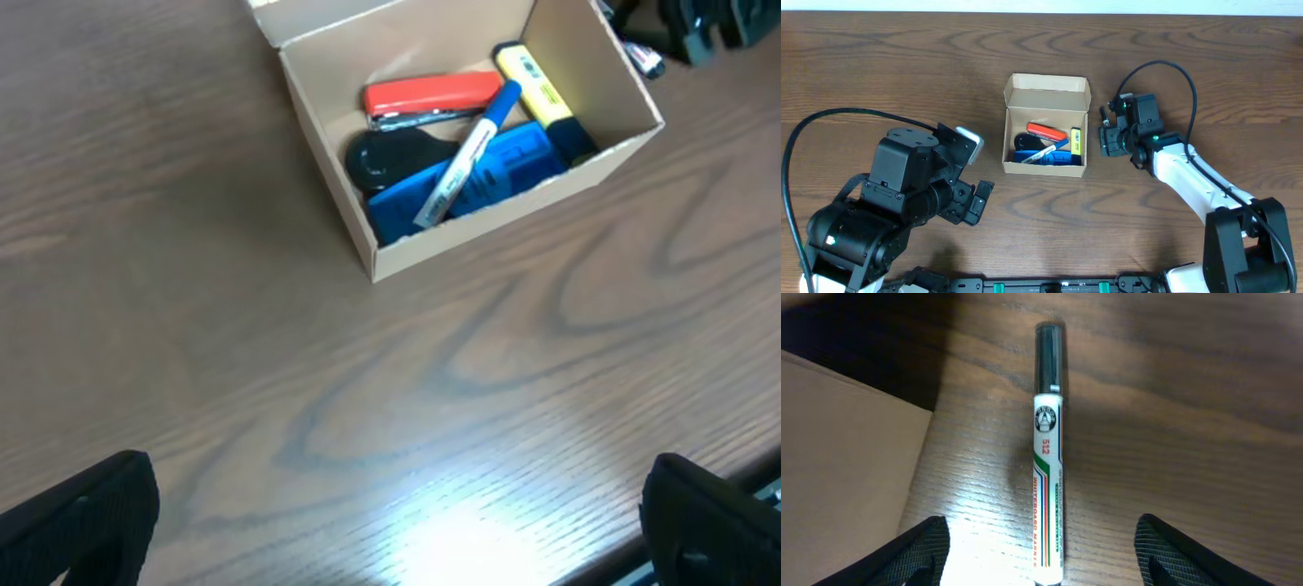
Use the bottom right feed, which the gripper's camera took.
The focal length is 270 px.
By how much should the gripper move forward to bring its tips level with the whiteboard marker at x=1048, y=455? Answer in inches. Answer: 1.7 in
